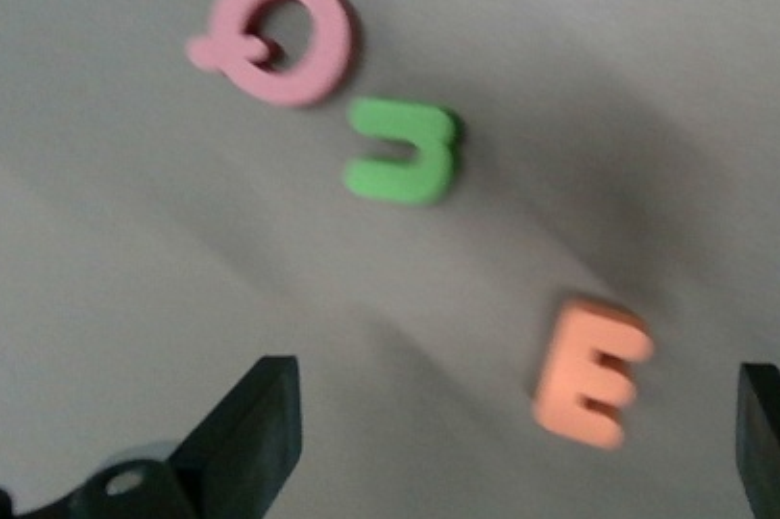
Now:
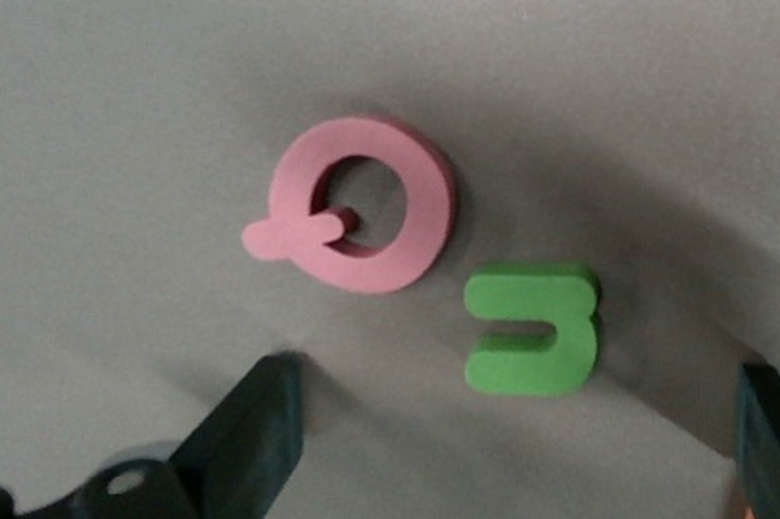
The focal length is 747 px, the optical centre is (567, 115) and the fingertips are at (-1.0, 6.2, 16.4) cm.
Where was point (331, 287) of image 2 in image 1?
[249, 96]
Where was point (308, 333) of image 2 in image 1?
[230, 137]
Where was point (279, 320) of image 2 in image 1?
[209, 123]
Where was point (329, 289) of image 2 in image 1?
[248, 99]
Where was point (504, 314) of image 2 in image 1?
[378, 132]
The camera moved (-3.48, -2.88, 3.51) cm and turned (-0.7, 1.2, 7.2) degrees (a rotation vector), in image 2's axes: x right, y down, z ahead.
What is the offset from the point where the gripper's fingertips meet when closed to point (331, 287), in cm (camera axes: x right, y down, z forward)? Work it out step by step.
Match in image 1: (249, 96)
Lens distortion: small
Corrected for the turn = (249, 96) rotated by (0.7, -1.2, -7.2) degrees = (230, 128)
Shift in y = 128 - 287 = -159 px
Pixels from centre = 128 - 115 = 13 px
Depth = (focal length * move down - pixels from centre * move ahead) / shift = (747 * (-2.88) - 13 * 3.51) / (-159) = (-2151.36 - 45.63) / (-159) = -2196.99 / (-159) = 13.8 cm
Right of the camera = (x - centre x) * depth / focal length = (331 - 567) * 13.8 / 747 = -4.4 cm
Down from the camera = (y - centre y) * depth / focal length = (287 - 115) * 13.8 / 747 = 3.2 cm
Offset = (right, down, depth) - fingertips = (-4.4, 3.2, 13.8) - (-1.0, 6.2, 16.4) = (-3.4, -3.0, -2.6) cm
Between the fingers? no
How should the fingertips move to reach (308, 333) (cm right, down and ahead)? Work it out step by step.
Match in image 1: (230, 137)
Lens distortion: small
Corrected for the turn = (230, 137) rotated by (0.7, -1.2, -7.2) degrees = (216, 171)
Shift in y = 171 - 333 = -162 px
Pixels from centre = 171 - 115 = 56 px
Depth = (focal length * move down - pixels from centre * move ahead) / shift = (747 * (-2.88) - 56 * 3.51) / (-162) = (-2151.36 - 196.56) / (-162) = -2347.92 / (-162) = 14.5 cm
Right of the camera = (x - centre x) * depth / focal length = (308 - 567) * 14.5 / 747 = -5.0 cm
Down from the camera = (y - centre y) * depth / focal length = (333 - 115) * 14.5 / 747 = 4.2 cm
Offset = (right, down, depth) - fingertips = (-5.0, 4.2, 14.5) - (-1.0, 6.2, 16.4) = (-4.0, -2.0, -1.9) cm
Between the fingers? no
